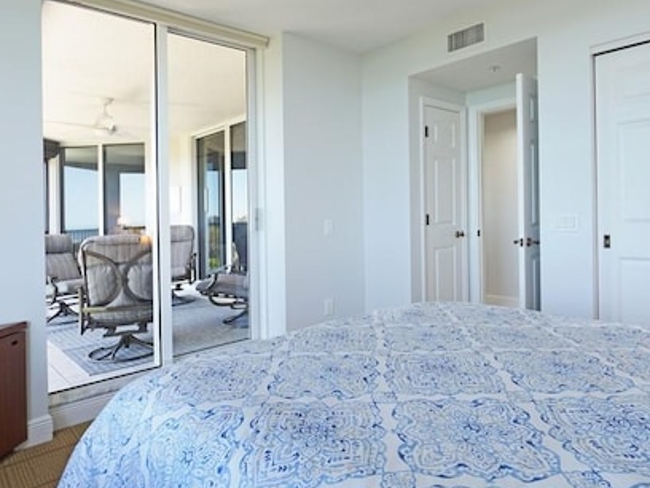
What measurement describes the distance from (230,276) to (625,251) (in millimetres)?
2901

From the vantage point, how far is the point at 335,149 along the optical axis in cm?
391

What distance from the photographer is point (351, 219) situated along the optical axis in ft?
13.3

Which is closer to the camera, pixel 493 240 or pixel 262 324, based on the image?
pixel 262 324

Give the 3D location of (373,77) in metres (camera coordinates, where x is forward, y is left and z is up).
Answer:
(4.02, -0.43, 1.48)

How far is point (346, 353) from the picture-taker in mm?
1432

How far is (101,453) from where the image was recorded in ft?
3.93

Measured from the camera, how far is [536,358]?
1.32 metres

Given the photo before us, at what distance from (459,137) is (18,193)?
3.53 metres

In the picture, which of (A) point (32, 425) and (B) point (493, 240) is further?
(B) point (493, 240)

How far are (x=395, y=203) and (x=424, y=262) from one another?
560mm

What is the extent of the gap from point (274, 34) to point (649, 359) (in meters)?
3.28

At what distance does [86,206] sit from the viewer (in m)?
3.54

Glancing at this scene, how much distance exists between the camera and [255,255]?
3.78 m

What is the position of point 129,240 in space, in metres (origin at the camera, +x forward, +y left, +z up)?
(3.33, 1.41, 0.03)

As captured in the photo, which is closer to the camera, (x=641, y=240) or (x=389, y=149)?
(x=641, y=240)

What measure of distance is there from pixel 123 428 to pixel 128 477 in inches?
4.9

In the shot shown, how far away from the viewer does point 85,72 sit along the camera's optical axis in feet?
12.0

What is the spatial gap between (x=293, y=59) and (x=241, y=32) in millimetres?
442

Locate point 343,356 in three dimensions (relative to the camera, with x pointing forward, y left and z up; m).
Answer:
(1.40, -0.06, -0.34)

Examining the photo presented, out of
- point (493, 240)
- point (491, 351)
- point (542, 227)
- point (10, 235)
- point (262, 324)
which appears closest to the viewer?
point (491, 351)

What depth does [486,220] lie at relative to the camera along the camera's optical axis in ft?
18.3

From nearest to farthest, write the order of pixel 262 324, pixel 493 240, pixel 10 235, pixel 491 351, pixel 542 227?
pixel 491 351
pixel 10 235
pixel 542 227
pixel 262 324
pixel 493 240
